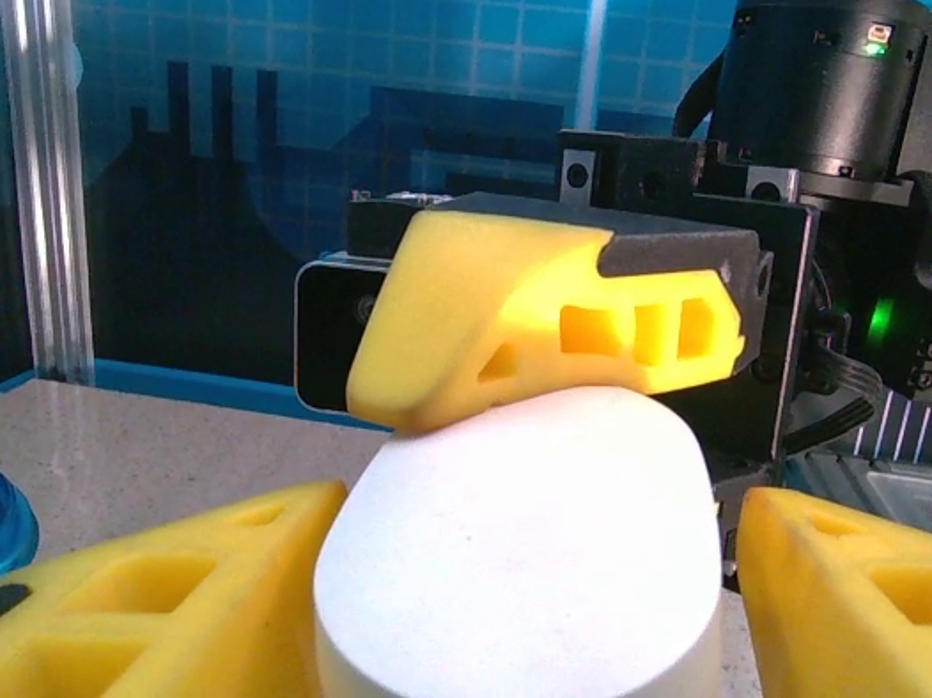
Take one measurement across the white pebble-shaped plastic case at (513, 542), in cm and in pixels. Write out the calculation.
Physical span ≈ 3.9 cm
Endpoints: (325, 542), (718, 542)
Span in the image = 718 - 325 = 393 px
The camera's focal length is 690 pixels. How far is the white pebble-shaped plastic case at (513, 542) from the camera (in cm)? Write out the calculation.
Distance from the camera = focal length * physical span / span in the image = 690 * 3.9 / 393 = 6.8 cm
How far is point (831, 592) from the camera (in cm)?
6.7
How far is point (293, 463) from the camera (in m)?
0.55
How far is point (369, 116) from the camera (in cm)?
62.3
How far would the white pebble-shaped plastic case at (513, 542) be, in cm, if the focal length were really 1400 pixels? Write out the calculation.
Distance from the camera = focal length * physical span / span in the image = 1400 * 3.9 / 393 = 13.9 cm
